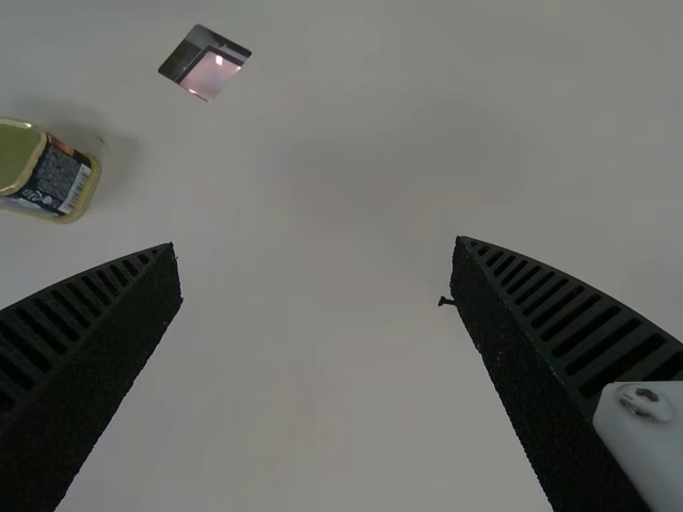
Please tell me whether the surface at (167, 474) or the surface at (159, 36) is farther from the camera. the surface at (159, 36)
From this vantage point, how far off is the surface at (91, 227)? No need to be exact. 30 centimetres
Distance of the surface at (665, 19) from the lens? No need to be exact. 26 centimetres
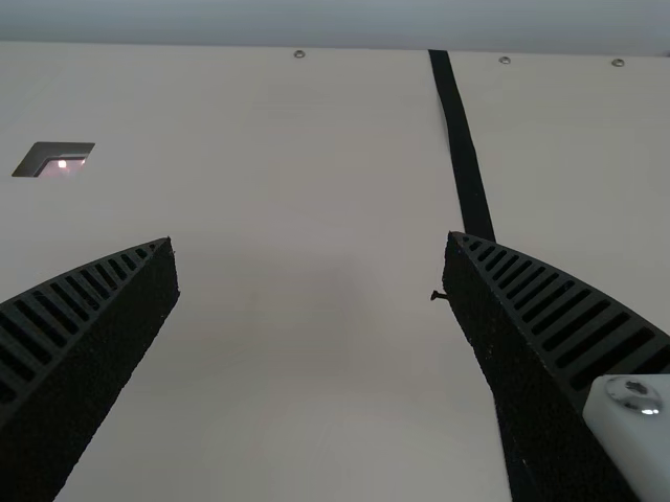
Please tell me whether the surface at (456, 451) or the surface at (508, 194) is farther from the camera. the surface at (508, 194)
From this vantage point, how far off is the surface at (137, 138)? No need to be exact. 42 centimetres
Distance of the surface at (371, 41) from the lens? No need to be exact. 55 centimetres
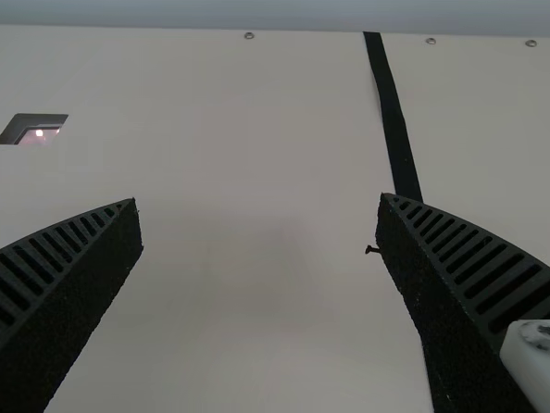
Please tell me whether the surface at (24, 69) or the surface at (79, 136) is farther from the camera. the surface at (24, 69)
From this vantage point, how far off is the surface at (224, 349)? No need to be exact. 26 centimetres
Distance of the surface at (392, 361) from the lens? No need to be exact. 25 centimetres
